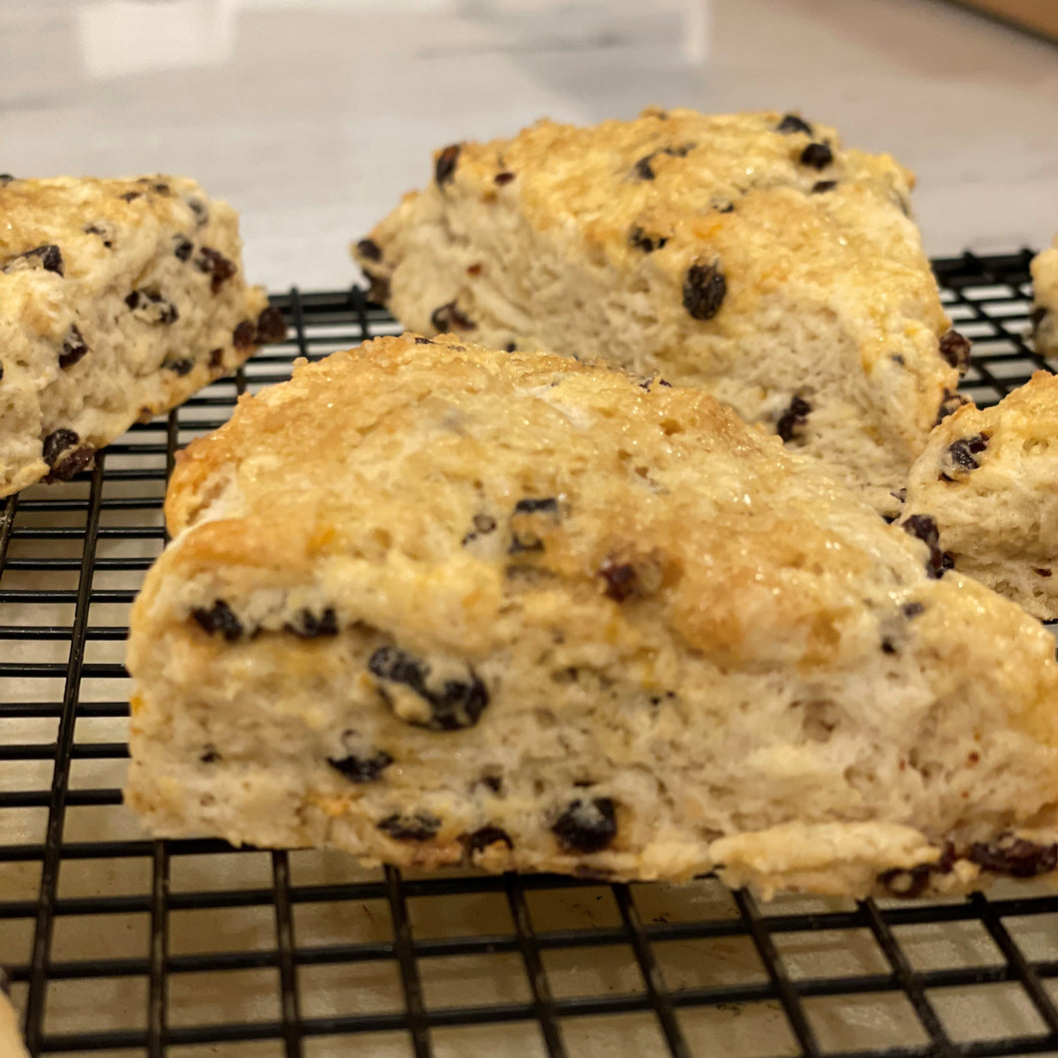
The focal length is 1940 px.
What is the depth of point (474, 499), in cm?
20.7
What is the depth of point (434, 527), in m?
0.20
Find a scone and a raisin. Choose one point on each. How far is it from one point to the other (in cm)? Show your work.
Scone: at (697, 270), depth ~ 26.3 cm
Raisin: at (441, 702), depth ~ 19.9 cm
Difference across the image ~ 6.1 cm
Depth difference = 26.3 - 19.9 = 6.4 cm
Straight-line distance = sqrt(difference across the image**2 + depth difference**2) = sqrt(6.1**2 + 6.4**2) = 8.8 cm
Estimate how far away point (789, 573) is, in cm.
20.3
